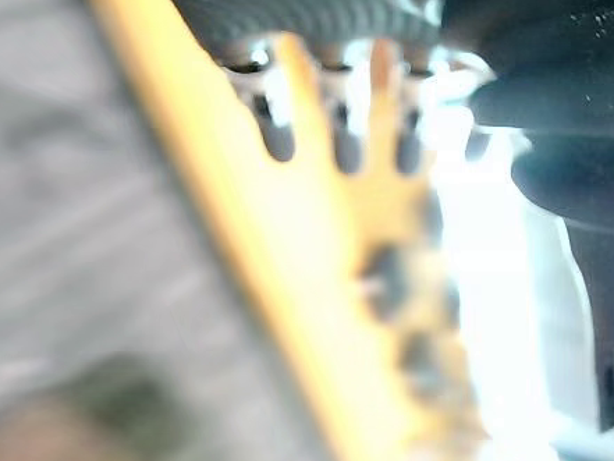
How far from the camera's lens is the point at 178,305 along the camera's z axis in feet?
2.38

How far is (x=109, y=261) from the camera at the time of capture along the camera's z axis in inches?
24.95

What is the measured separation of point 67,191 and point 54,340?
193mm

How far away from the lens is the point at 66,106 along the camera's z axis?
58.2 centimetres

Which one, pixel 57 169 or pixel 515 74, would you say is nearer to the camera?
pixel 515 74

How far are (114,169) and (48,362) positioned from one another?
0.879 feet

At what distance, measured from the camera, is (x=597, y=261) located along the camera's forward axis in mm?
76

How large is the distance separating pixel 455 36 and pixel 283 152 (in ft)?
0.44

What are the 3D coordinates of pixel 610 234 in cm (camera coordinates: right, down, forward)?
(5.4, 0.1, 7.0)

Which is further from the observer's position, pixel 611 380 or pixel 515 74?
pixel 611 380

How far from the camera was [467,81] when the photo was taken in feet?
0.43

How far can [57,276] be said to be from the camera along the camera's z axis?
58.6 cm

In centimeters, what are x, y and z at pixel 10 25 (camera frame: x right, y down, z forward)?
(-33.0, -22.9, 53.4)

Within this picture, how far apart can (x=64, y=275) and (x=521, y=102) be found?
63.7 cm

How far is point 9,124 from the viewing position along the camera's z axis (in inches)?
21.30

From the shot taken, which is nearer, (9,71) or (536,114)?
(536,114)

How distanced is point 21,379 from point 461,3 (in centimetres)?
65.7

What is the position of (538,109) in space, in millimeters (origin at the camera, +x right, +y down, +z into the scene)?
(35, -19, 62)

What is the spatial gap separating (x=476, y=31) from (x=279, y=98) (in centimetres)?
12.1

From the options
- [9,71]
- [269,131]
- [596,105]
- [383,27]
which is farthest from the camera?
[9,71]

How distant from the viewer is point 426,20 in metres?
0.09

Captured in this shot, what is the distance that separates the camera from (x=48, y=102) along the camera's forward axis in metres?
0.57

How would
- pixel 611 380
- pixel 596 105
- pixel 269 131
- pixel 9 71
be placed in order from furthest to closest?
pixel 9 71 > pixel 269 131 > pixel 611 380 > pixel 596 105
